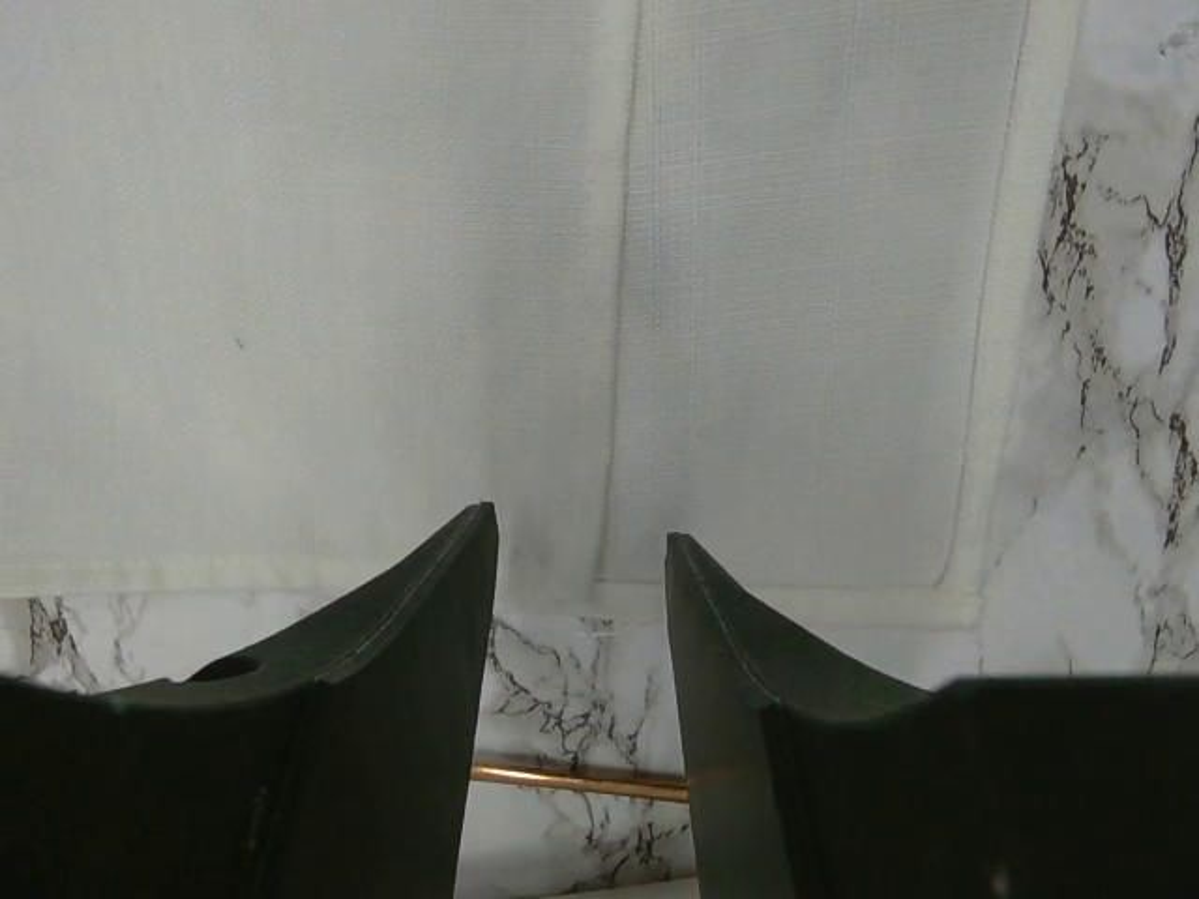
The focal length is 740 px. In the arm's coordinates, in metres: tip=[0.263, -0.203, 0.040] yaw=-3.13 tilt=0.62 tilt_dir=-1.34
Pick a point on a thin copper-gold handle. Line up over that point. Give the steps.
Thin copper-gold handle: at (572, 780)
Going straight down, the gripper lands at: (593, 509)
Offset right in the picture ≈ -0.006 m
Offset up in the picture ≈ -0.078 m
Picture right, in the arm's axes = (cos(yaw), sin(yaw)) = (cos(-3.13), sin(-3.13)) = (-1.000, -0.012)
Picture up, in the arm's axes = (-sin(yaw), cos(yaw)) = (0.012, -1.000)
Move = offset right * picture right + offset up * picture up = -0.006 * (-1.000, -0.012) + (-0.078) * (0.012, -1.000) = (0.005, 0.078) m
New position = tip + move = (0.263, -0.203) + (0.005, 0.078) = (0.268, -0.125) m
Distance to move = sqrt(0.005^2 + 0.078^2) = 0.078 m
Lined up already (within 0.02 m)? 0.078 >= 0.02, so no
